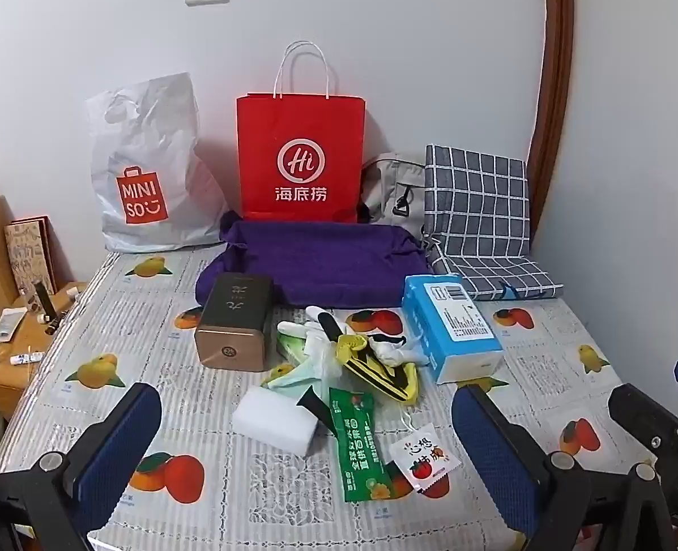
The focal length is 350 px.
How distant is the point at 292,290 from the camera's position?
489mm

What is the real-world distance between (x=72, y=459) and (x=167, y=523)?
0.267m

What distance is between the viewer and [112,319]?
1.433 feet

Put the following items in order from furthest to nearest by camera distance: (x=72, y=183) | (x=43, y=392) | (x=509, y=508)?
(x=72, y=183) → (x=43, y=392) → (x=509, y=508)

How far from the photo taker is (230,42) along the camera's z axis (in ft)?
1.831

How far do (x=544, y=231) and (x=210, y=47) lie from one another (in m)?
0.900

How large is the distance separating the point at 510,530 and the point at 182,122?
0.692 m

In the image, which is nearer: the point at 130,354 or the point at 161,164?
the point at 130,354

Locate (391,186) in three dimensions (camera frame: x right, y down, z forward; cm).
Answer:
(10.5, -17.8, 67.6)

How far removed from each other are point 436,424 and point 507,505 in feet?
1.051

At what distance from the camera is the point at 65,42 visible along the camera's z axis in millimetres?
454

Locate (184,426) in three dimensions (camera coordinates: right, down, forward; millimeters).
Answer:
(-163, 161, 321)

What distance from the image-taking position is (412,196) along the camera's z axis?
671 mm

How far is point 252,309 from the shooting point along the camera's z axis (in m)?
0.400

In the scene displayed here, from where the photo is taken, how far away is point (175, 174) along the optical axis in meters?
0.499

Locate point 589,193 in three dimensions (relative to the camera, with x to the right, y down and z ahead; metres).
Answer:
(0.579, -0.190, 0.633)

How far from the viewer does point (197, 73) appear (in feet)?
1.904

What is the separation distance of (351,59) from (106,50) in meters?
0.526

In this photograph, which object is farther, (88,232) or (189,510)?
(88,232)

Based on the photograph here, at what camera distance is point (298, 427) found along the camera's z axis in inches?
12.13

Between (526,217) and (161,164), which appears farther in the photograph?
(526,217)

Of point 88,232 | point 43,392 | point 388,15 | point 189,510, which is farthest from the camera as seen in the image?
point 88,232

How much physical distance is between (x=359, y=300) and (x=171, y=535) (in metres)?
0.391
